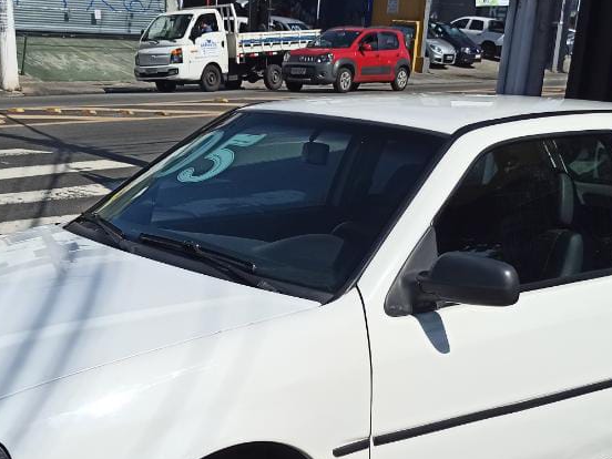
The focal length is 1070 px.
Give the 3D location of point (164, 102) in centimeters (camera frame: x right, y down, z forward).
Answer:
(-311, -277, 2360)

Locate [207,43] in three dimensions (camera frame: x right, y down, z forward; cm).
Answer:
(-258, -483, 2829)

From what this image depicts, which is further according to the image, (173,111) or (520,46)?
(173,111)

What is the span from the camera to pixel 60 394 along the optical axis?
103 inches

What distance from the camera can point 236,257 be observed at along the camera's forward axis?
11.6 feet

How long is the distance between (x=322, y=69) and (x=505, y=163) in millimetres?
25447

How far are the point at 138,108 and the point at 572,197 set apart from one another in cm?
1809

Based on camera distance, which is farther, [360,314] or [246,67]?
[246,67]

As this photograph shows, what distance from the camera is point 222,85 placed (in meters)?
29.5

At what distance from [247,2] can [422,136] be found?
133ft

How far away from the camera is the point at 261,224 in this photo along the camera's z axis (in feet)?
12.4

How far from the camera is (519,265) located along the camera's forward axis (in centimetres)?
369

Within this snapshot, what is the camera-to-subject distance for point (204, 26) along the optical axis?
2833 cm

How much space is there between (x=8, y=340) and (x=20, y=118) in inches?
634

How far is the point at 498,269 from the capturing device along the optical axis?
10.4ft

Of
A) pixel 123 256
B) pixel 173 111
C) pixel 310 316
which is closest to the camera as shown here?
pixel 310 316

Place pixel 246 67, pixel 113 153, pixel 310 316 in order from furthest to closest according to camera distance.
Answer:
pixel 246 67 > pixel 113 153 > pixel 310 316

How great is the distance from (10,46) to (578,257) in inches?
939

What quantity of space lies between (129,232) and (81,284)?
61cm

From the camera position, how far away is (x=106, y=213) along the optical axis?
418cm

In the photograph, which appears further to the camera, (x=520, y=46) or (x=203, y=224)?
(x=520, y=46)

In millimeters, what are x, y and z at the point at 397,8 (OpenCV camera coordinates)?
(3460, -8399, 41833)

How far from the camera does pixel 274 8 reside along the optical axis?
46.6m
